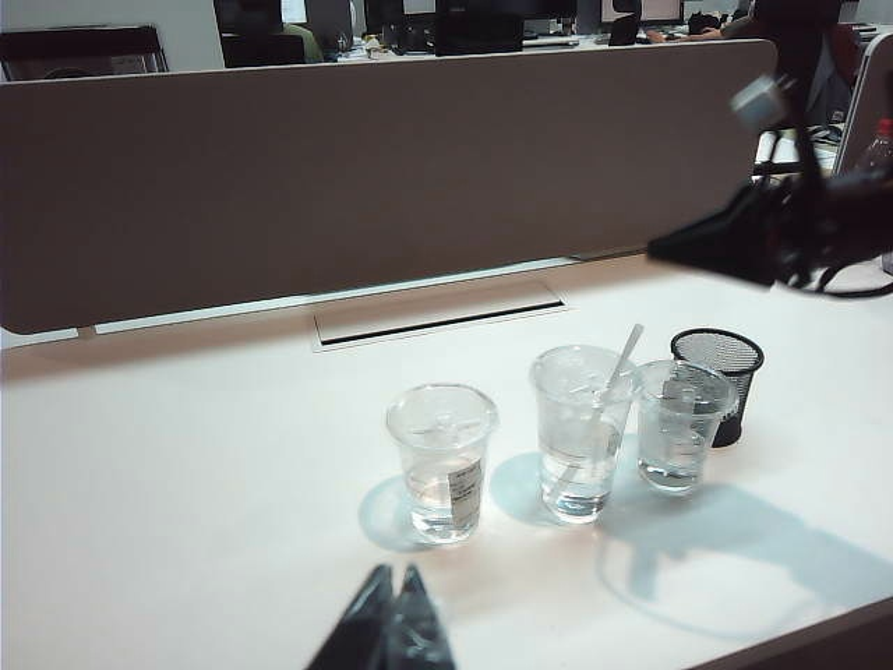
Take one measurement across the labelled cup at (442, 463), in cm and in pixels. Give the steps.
Actual size ≈ 14.2 cm
Edge pixels: (442, 384), (442, 542)
Size in the image = 542 - 384 = 158 px
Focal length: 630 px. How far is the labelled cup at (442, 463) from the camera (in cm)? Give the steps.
Depth = focal length × actual size / size in the image = 630 × 14.2 / 158 = 56.6 cm
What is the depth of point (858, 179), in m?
0.408
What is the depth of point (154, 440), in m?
0.715
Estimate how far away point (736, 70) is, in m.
1.008
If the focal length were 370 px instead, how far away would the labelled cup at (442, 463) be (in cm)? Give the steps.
Depth = focal length × actual size / size in the image = 370 × 14.2 / 158 = 33.3 cm
